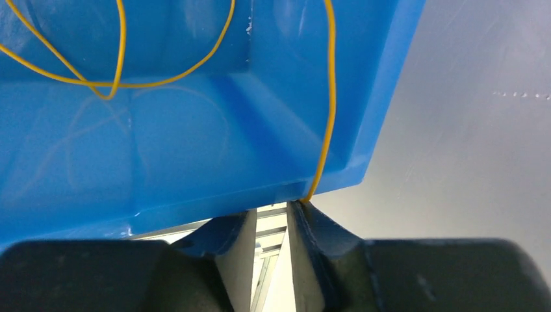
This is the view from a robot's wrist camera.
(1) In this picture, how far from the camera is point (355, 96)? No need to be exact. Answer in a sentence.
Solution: Point (355, 96) sits 10 cm from the camera.
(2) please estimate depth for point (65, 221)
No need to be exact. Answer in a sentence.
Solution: The distance between the camera and point (65, 221) comes out to 8 cm.
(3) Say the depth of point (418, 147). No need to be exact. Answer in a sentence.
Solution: The camera sees point (418, 147) at a depth of 16 cm.
